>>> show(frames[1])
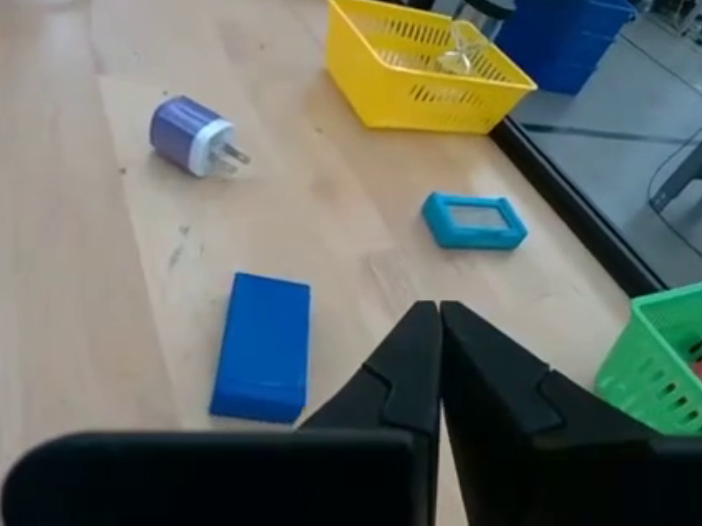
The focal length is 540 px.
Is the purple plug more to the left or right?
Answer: left
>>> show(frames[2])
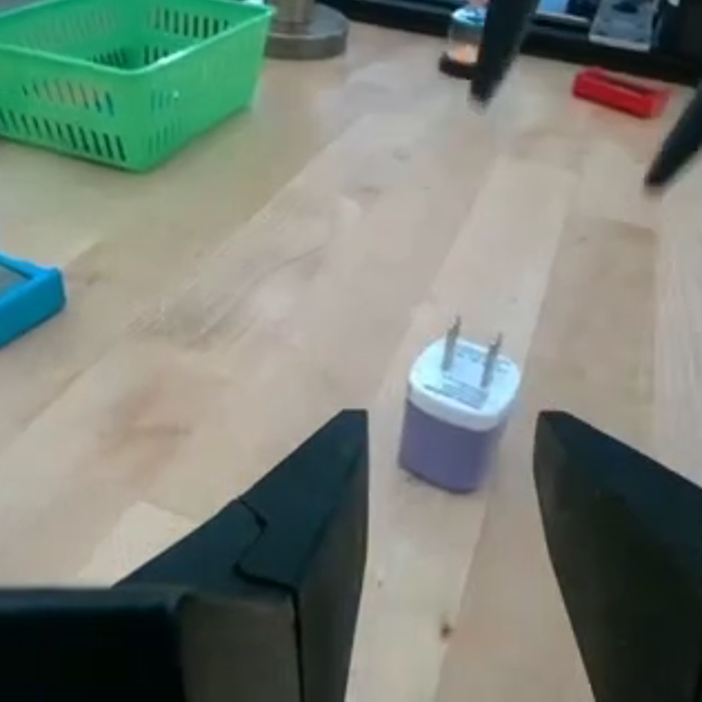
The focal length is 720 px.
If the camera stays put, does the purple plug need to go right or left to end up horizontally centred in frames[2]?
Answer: left
